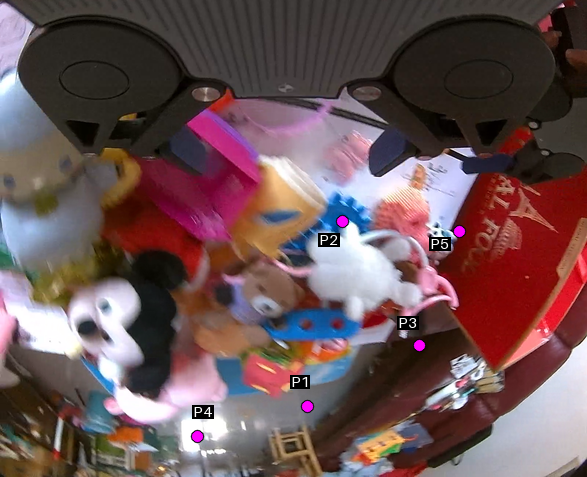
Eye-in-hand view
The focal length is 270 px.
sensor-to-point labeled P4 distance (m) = 2.02
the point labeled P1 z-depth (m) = 1.95
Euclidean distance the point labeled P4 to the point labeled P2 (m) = 2.70
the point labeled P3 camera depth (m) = 1.21
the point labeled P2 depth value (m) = 0.34
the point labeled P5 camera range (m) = 0.44
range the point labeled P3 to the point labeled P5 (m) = 1.02
